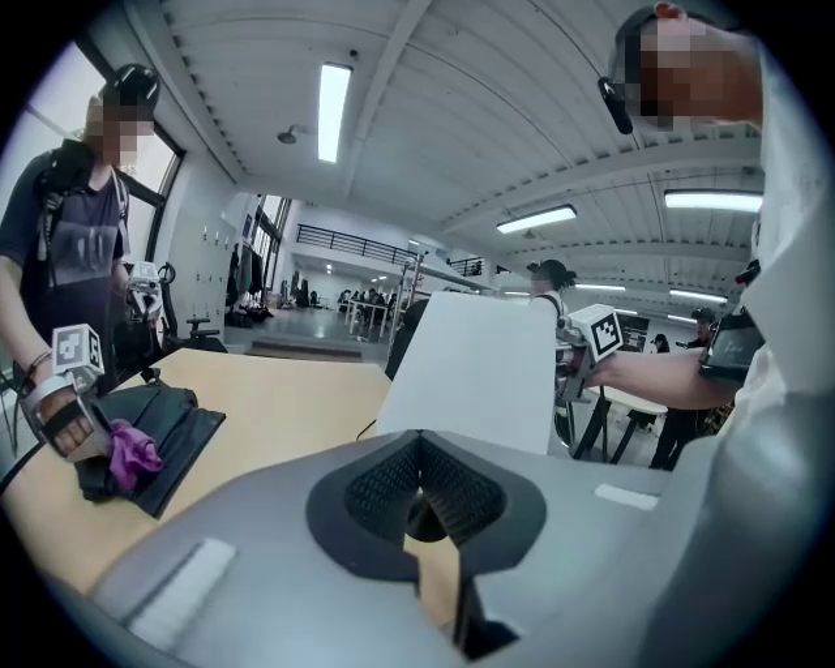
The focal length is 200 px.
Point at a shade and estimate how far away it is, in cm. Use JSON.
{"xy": [476, 367], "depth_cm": 17.8}
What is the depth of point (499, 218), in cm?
285.0
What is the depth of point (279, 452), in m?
0.338
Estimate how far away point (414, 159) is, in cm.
194.9
